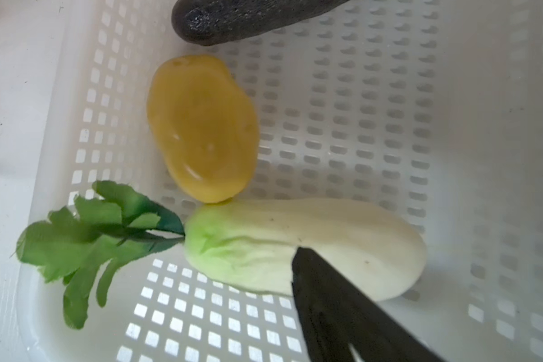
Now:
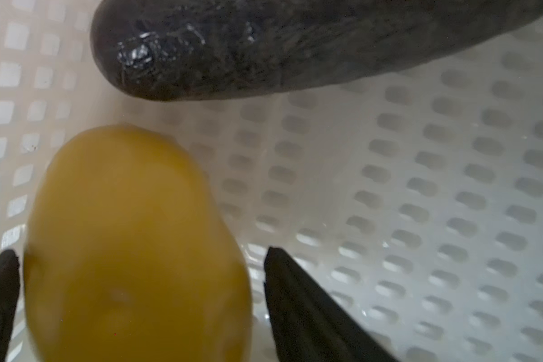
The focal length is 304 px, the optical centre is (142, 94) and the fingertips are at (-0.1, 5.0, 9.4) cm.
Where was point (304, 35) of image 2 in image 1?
out of view
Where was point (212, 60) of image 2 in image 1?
[227, 14]
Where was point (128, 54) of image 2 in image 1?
[191, 18]
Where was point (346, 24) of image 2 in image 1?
out of view
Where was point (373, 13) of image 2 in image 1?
out of view
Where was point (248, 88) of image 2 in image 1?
[244, 27]
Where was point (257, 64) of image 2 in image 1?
[246, 14]
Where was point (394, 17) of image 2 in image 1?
out of view
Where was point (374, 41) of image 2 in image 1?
out of view
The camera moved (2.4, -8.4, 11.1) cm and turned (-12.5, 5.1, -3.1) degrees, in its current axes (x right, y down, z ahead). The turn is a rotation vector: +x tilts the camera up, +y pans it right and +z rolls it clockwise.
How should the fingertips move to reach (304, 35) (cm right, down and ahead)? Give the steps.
Match in image 1: out of view, so can't triangulate
Estimated depth ≈ 8.3 cm
Right of the camera = (x − centre x) × depth ÷ focal length = (304 − 142) × 8.3 ÷ 304 = 4.4 cm
Down from the camera = (y − centre y) × depth ÷ focal length = (35 − 94) × 8.3 ÷ 304 = -1.6 cm
Offset = (right, down, depth) − fingertips = (4.4, -1.6, 8.3) − (-0.1, 5.0, 9.4) = (4.5, -6.6, -1.1) cm
If I closed now, would that point be between the fingertips? no
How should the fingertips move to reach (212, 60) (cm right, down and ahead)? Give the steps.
Match in image 1: (227, 14)
Lens distortion: small, but non-square pixels can throw off triangulation
Estimated depth ≈ 8.6 cm
Right of the camera = (x − centre x) × depth ÷ focal length = (212 − 142) × 8.6 ÷ 304 = 2.0 cm
Down from the camera = (y − centre y) × depth ÷ focal length = (60 − 94) × 8.6 ÷ 304 = -1.0 cm
Offset = (right, down, depth) − fingertips = (2.0, -1.0, 8.6) − (-0.1, 5.0, 9.4) = (2.1, -6.0, -0.8) cm
If I closed now, would that point be between the fingertips? no
